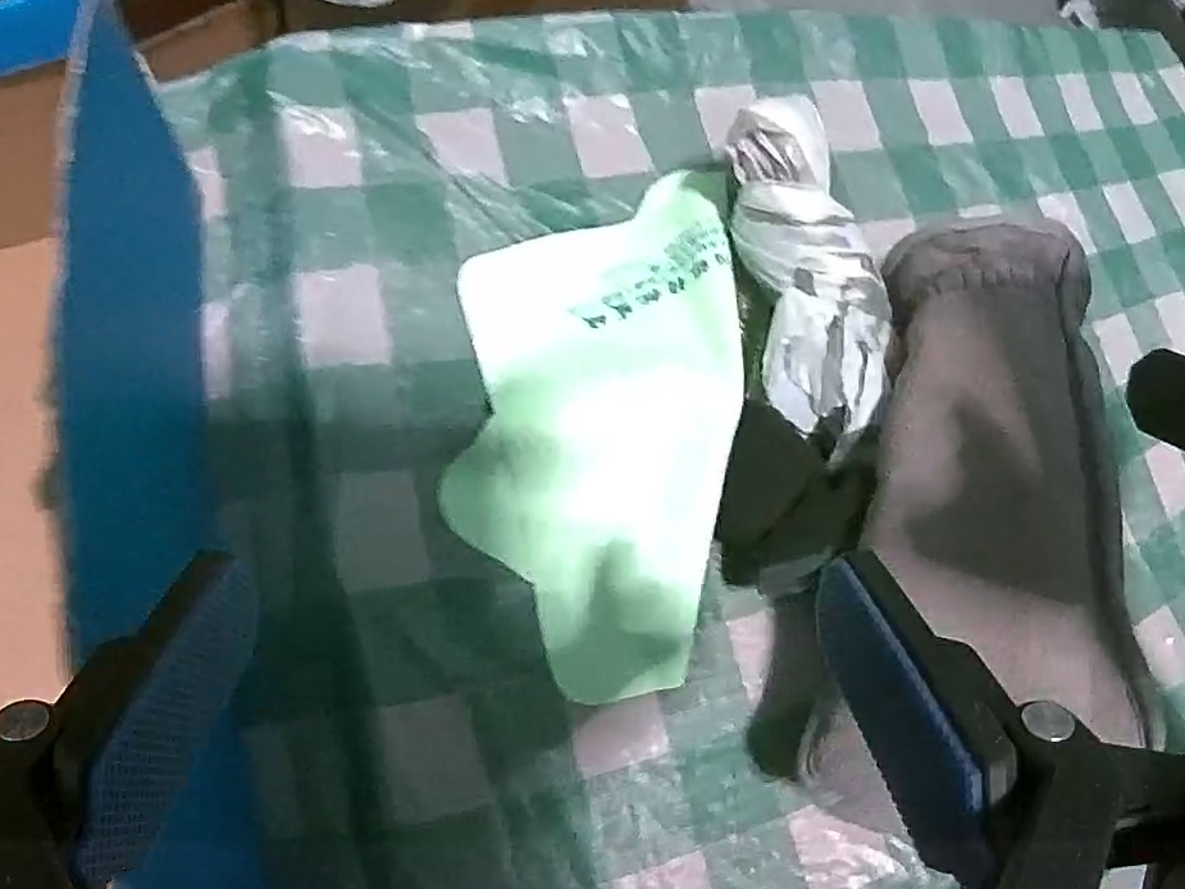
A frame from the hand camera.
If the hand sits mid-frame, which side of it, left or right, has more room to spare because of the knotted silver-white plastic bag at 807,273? left
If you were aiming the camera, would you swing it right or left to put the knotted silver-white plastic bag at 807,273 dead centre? right
